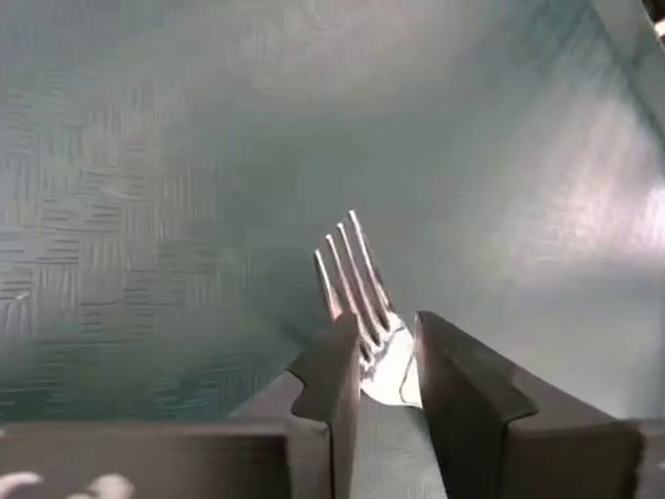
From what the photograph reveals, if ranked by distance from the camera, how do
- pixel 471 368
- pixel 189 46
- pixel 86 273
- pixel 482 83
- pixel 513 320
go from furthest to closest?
pixel 482 83
pixel 513 320
pixel 189 46
pixel 86 273
pixel 471 368

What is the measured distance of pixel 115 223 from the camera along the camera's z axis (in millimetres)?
105

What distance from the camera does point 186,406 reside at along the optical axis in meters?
0.10

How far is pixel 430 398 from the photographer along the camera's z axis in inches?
3.54

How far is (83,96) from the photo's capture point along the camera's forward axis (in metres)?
0.11

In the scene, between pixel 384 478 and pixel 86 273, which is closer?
pixel 86 273

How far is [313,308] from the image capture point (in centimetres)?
13.0

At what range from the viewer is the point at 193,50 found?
12.7 cm

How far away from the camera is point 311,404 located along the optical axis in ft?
0.21

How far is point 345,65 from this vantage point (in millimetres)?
160

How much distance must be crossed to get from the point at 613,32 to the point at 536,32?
110 millimetres

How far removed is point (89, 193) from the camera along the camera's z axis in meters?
0.10

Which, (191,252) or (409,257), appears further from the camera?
(409,257)

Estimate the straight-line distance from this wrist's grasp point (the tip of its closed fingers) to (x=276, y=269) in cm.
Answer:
3.6

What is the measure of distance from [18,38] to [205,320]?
0.251 feet

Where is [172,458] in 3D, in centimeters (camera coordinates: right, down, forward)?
(-1.3, 1.7, 3.6)

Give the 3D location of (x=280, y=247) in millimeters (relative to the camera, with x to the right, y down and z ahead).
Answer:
(-15, -1, 129)

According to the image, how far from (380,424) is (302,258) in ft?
0.18

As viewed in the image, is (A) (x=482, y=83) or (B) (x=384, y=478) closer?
(B) (x=384, y=478)

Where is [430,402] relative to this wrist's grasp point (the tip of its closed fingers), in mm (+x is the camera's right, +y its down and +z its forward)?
(7, 11, -19)

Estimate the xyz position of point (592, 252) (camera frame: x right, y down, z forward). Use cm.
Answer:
(13.7, 0.2, 23.2)

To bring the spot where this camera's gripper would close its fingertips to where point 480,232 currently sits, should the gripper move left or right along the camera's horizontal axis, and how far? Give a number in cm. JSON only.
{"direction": "right", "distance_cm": 4.7}

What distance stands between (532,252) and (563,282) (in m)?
0.03

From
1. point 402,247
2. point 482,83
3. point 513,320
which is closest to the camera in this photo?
point 402,247

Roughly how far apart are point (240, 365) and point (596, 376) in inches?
7.10

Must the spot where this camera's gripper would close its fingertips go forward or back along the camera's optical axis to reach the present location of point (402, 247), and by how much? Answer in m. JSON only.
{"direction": "forward", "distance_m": 0.047}

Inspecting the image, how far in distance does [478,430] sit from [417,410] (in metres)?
0.08
